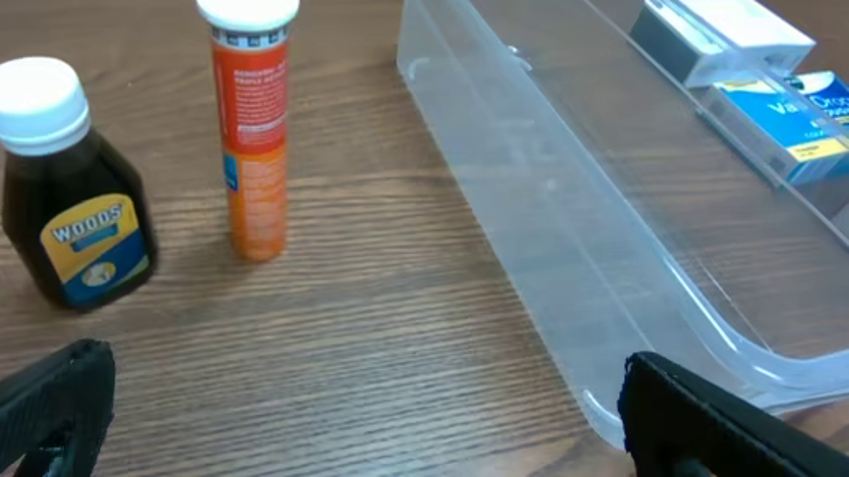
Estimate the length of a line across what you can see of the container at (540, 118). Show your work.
Actual size ≈ 16.2 cm
Edge pixels: (487, 238), (781, 83)
Size in pixels = √((781 - 487)² + (238 - 83)²) = 332 px
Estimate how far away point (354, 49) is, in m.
0.404
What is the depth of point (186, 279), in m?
0.252
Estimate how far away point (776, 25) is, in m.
0.429
